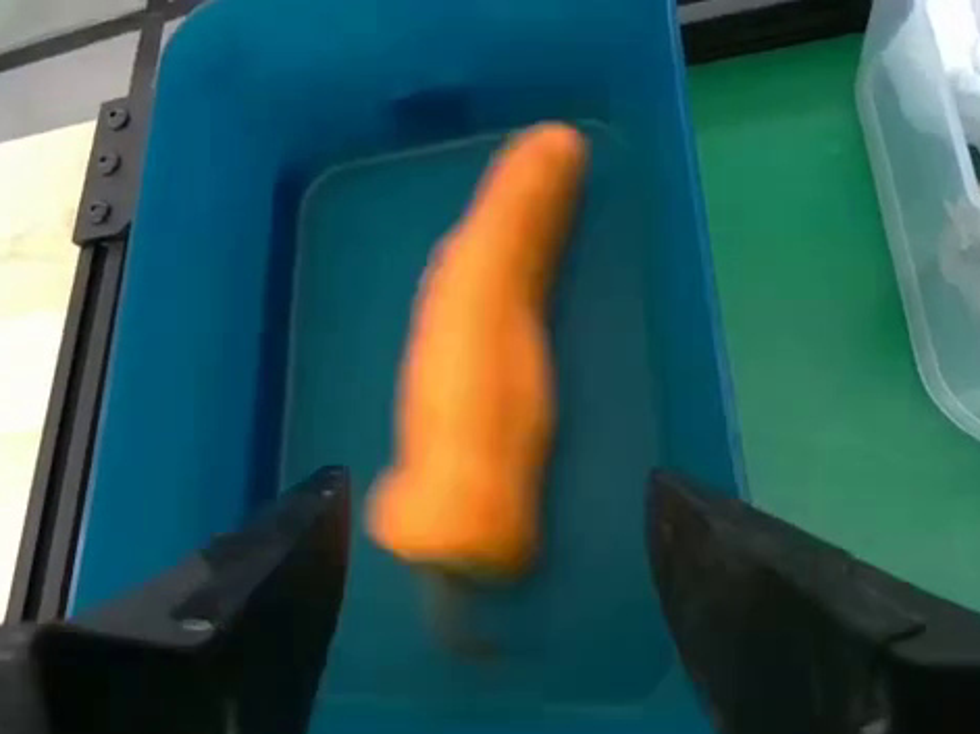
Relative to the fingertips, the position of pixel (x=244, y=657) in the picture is lower.
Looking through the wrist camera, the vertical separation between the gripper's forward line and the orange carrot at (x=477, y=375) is 0.3 cm up.
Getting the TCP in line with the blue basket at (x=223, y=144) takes 6.6 cm left and 5.3 cm up.
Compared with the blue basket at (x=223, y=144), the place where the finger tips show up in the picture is lower.
